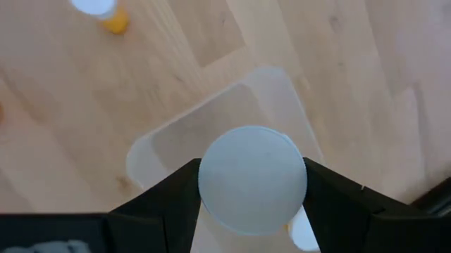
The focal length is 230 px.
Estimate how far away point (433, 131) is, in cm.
30.0
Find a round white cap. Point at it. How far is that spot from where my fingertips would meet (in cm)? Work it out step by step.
Where the fingertips would meet: at (249, 166), depth ≈ 10.9 cm
Round white cap: at (252, 172), depth ≈ 9.0 cm
Ahead = object depth - fingertip depth = 9.0 - 10.9 = -1.9 cm
Right of the fingertips ≈ 0.0 cm
Down from the fingertips ≈ -0.1 cm
Straight-line distance = sqrt(ahead^2 + right^2 + down^2) = sqrt((-1.9)^2 + 0.0^2 + (-0.1)^2) = 1.9 cm
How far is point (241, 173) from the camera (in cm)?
9.0
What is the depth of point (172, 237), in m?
0.066
